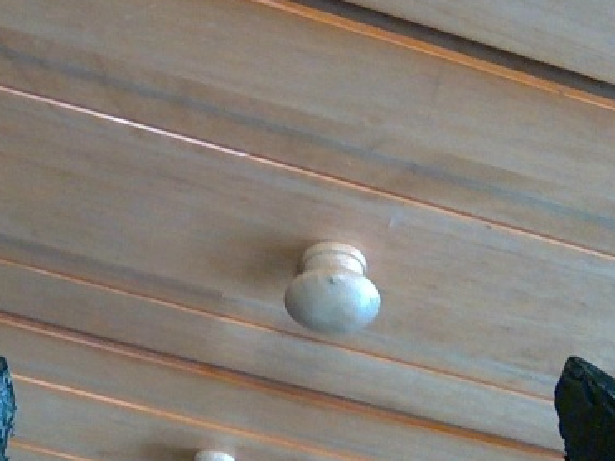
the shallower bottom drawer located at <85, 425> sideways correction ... Left by 7 cm.
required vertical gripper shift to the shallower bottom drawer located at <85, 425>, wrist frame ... Down by 15 cm.
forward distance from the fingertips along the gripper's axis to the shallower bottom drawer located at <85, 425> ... 13 cm.
